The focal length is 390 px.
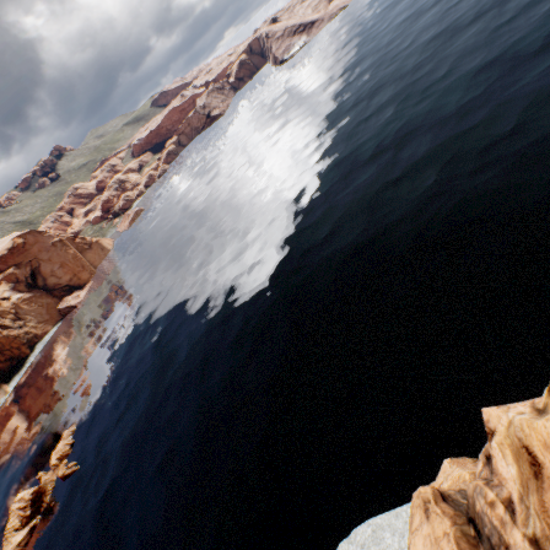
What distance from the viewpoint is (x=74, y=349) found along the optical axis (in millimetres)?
74050

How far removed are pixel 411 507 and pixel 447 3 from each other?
265 ft

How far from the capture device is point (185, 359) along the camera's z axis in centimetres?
4578

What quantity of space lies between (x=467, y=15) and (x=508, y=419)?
68.4 m

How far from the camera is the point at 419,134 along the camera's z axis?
4506 cm

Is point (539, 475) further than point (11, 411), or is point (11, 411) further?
point (11, 411)

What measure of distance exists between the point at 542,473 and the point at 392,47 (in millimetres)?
78596

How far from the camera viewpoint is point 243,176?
76650 mm

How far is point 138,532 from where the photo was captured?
1294 inches

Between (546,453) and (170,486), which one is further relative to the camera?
(170,486)

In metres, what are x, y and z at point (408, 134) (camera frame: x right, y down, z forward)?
(15.82, -16.89, 46.62)

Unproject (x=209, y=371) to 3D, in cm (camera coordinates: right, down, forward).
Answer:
(-692, 994, 4123)

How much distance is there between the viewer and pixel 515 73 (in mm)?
40826

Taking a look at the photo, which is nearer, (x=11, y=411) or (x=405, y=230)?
(x=405, y=230)

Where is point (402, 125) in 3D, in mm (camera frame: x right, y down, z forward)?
(15838, -18811, 48891)

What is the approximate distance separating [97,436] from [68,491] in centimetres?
602

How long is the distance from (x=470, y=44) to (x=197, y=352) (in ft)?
173

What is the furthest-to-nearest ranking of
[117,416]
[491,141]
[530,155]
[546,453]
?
1. [117,416]
2. [491,141]
3. [530,155]
4. [546,453]

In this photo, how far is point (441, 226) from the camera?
33223 millimetres

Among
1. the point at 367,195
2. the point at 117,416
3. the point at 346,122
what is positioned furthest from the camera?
the point at 346,122

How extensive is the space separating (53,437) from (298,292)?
4182 cm

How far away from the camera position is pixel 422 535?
11412 millimetres

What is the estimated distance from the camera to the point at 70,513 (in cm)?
4057
